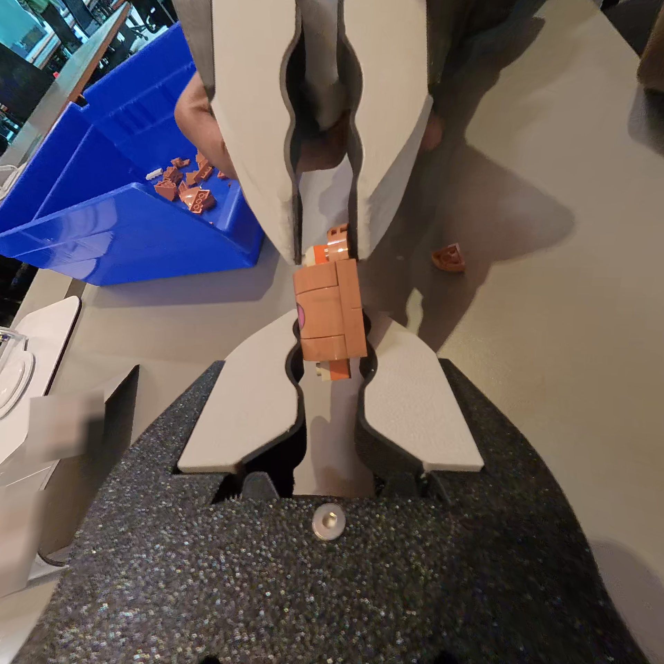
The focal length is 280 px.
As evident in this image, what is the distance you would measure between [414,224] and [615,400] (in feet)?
0.464

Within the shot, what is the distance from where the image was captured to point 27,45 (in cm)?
405.4

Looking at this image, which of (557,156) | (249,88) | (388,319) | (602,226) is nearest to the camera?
(249,88)

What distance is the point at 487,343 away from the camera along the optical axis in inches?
5.73

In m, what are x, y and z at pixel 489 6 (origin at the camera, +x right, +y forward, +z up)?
(0.117, 0.207, 0.242)

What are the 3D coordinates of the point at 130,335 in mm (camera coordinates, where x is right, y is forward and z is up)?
(-208, 287, -4)

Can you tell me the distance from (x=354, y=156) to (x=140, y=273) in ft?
0.939

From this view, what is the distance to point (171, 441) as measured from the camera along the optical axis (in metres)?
0.068

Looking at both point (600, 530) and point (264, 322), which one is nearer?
point (600, 530)

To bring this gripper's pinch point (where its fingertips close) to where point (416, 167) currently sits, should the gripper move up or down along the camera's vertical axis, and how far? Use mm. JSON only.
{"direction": "up", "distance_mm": 114}

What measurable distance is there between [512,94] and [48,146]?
18.55 inches

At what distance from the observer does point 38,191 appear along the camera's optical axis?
313mm

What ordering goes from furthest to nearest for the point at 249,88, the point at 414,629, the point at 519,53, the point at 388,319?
the point at 519,53 > the point at 388,319 > the point at 249,88 > the point at 414,629

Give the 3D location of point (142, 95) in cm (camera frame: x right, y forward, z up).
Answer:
(-21.0, 30.8, 26.1)

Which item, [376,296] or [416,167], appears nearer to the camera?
[376,296]

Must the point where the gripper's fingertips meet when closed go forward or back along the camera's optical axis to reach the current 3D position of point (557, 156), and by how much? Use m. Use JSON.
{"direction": "forward", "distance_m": 0.022}

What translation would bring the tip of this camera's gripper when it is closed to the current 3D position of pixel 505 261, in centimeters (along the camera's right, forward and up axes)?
(9.8, 1.3, 3.0)

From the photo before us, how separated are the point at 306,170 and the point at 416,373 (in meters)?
0.139

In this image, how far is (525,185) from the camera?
168 mm

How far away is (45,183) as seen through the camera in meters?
0.319

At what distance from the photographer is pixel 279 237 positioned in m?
0.095

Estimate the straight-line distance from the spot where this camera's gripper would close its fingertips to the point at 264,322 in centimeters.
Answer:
9.0

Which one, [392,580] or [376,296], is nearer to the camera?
[392,580]

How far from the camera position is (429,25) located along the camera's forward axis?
3.43 inches

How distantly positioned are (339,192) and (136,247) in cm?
17.5

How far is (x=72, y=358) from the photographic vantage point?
321 millimetres

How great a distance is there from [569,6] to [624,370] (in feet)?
0.888
